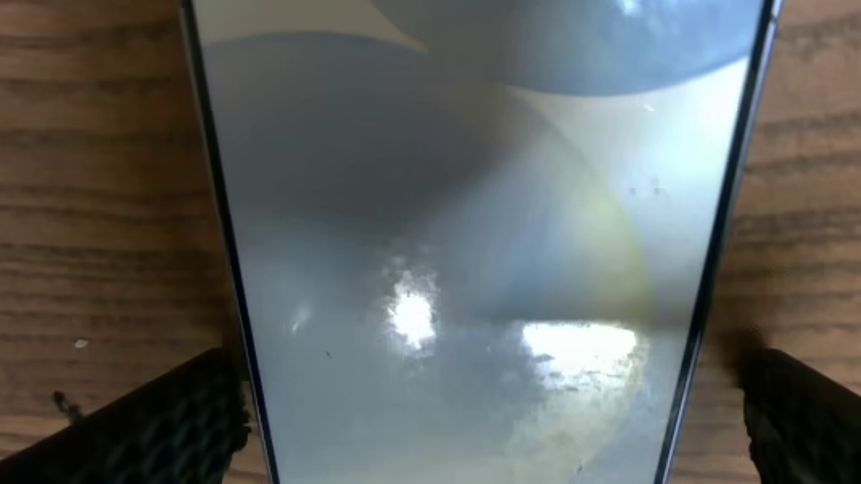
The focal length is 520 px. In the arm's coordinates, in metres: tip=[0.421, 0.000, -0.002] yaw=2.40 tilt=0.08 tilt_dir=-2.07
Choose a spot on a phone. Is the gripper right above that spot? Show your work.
Phone: pixel (481, 68)
Where the gripper would land: (475, 378)
Offset right in the picture ≈ 0.001 m
Offset up in the picture ≈ 0.057 m
Picture right, in the arm's axes = (cos(yaw), sin(yaw)) = (cos(2.40), sin(2.40)) = (-0.737, 0.675)
Picture up, in the arm's axes = (-sin(yaw), cos(yaw)) = (-0.675, -0.737)
Move = offset right · picture right + offset up · picture up = 0.001 · (-0.737, 0.675) + 0.057 · (-0.675, -0.737) = (-0.039, -0.041) m
Goal = tip + move = (0.421, 0.000) + (-0.039, -0.041) = (0.382, -0.041) m
Length of the move = √((-0.039)² + (-0.041)²) = 0.057 m
Lined up (within 0.02 m)? 0.057 ≥ 0.02, so no
